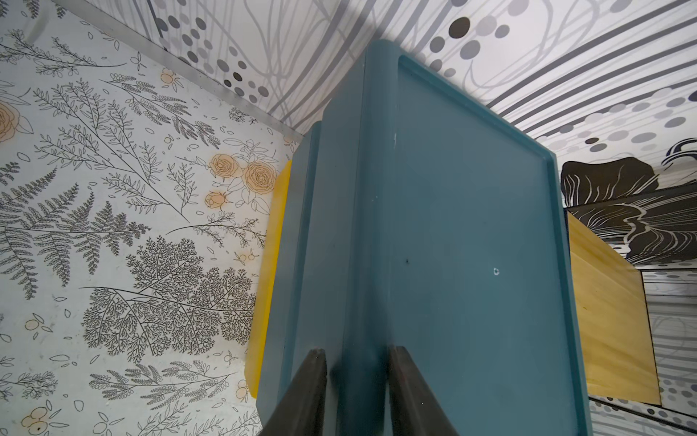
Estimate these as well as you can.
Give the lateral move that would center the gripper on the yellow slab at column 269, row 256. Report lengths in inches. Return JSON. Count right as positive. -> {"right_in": -3.4}
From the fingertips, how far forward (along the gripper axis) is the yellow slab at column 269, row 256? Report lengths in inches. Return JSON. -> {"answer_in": 5.9}
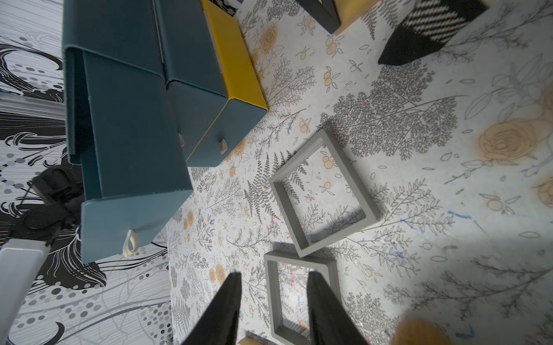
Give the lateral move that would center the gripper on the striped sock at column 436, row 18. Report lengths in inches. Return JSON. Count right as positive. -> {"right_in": 4.8}
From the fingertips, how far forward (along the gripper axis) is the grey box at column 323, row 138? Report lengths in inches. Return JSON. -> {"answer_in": 6.0}
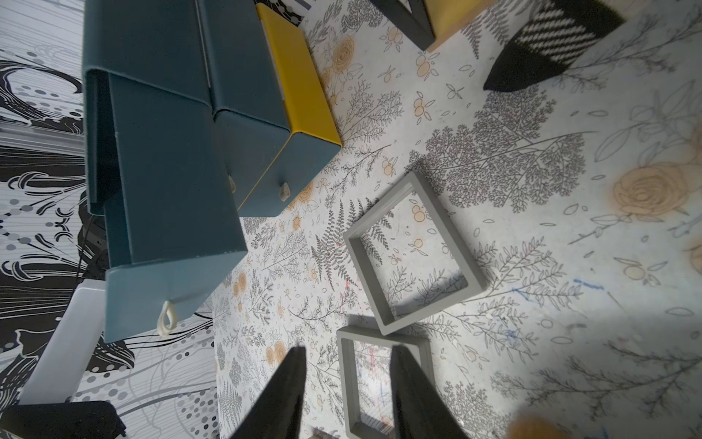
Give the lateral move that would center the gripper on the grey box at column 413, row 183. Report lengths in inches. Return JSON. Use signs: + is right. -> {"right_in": 2.3}
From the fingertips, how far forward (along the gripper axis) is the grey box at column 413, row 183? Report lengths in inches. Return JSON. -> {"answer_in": 5.9}
